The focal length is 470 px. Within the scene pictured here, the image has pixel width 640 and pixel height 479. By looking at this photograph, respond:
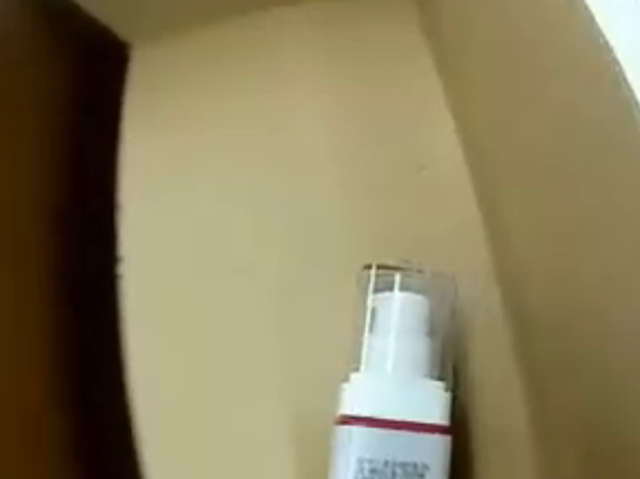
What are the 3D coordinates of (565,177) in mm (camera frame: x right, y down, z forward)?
(51, -15, 89)

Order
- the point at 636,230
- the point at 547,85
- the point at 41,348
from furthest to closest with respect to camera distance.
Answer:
the point at 41,348
the point at 547,85
the point at 636,230

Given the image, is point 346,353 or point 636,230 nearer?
point 636,230

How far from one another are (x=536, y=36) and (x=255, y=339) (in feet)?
0.373

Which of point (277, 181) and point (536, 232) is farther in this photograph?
point (277, 181)

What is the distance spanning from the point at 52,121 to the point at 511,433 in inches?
7.45

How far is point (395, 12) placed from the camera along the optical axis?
184 mm

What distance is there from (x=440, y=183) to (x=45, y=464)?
15.3cm

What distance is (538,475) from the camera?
0.118 meters

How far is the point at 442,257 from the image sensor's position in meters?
0.147

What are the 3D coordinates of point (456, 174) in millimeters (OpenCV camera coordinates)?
(46, -23, 157)

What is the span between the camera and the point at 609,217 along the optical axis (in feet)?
0.243

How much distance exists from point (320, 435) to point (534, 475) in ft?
0.222

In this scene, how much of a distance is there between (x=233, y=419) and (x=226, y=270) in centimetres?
4.7

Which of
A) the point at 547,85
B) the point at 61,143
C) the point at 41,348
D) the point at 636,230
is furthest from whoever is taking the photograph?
the point at 61,143

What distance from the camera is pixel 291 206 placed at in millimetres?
155

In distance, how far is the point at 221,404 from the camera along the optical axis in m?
0.136

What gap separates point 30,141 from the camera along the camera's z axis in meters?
0.137

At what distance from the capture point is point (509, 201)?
4.87 inches

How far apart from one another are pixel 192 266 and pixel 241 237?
19 mm

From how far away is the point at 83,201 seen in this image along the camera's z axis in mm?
161

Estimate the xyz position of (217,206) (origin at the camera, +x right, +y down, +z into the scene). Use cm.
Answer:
(-3.5, -1.2, 15.8)

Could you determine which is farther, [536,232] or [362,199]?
[362,199]
